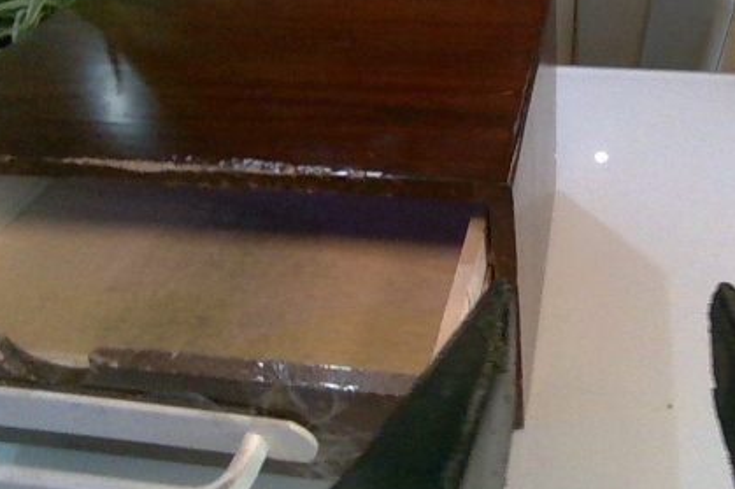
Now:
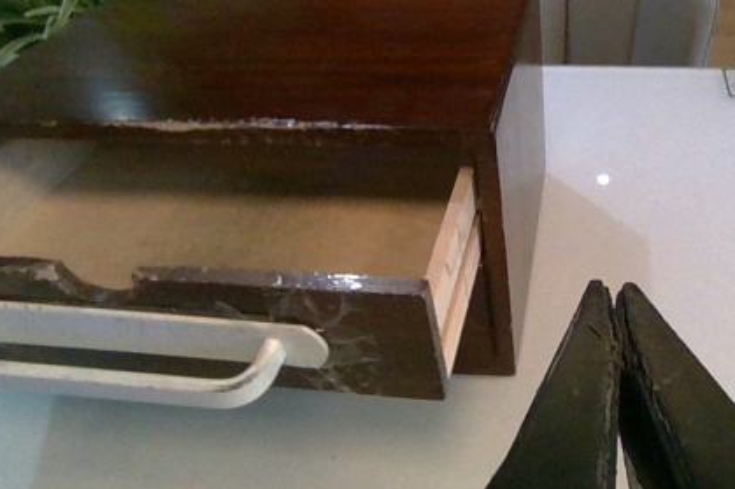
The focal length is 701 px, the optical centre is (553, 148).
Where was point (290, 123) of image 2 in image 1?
[277, 167]
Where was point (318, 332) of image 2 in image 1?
[306, 427]
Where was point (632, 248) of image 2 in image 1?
[648, 277]
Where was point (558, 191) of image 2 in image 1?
[569, 211]
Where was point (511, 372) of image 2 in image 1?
[520, 424]
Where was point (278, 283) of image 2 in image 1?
[260, 377]
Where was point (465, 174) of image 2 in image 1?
[477, 227]
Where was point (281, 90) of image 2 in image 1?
[269, 123]
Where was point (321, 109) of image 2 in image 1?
[314, 149]
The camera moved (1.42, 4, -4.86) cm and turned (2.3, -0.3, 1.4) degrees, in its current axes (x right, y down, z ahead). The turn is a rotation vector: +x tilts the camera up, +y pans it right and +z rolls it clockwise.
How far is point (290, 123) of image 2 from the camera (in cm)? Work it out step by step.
In image 1: (277, 167)
Lens distortion: small
Without the rotation = (277, 167) rotated by (-2.3, 0.3, -1.4) degrees = (282, 202)
Disparity in y = 202 − 123 = 79 px
Pixels from centre = 202 − 148 = 54 px
Depth = (focal length × move down − pixels from centre × move ahead) ÷ disparity = (701 × 4 − 54 × (-4.86)) ÷ 79 = (2804 − (-262.44)) ÷ 79 = 3066.44 ÷ 79 = 38.8 cm
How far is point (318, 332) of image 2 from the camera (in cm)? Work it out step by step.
In image 1: (306, 427)
Lens distortion: small
Without the rotation = (306, 427) rotated by (-2.3, 0.3, -1.4) degrees = (313, 466)
Disparity in y = 466 − 332 = 134 px
Pixels from centre = 466 − 148 = 318 px
Depth = (focal length × move down − pixels from centre × move ahead) ÷ disparity = (701 × 4 − 318 × (-4.86)) ÷ 134 = (2804 − (-1545.48)) ÷ 134 = 4349.48 ÷ 134 = 32.5 cm
